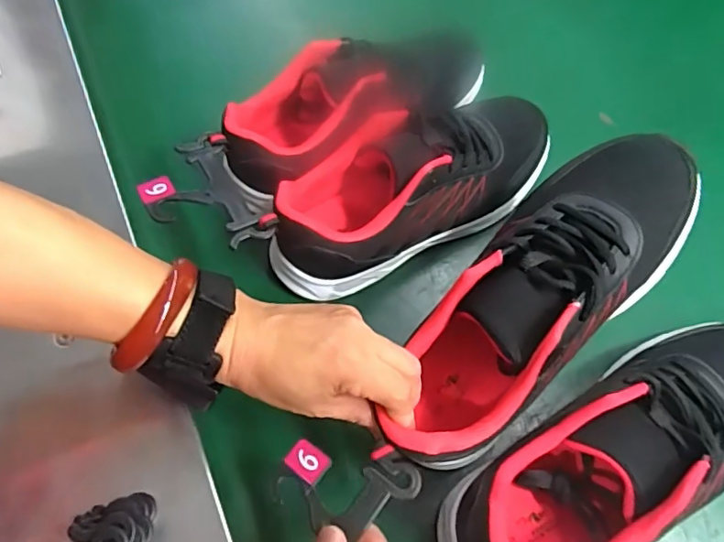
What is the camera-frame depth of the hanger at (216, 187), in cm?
38.8
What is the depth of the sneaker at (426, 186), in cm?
43.6
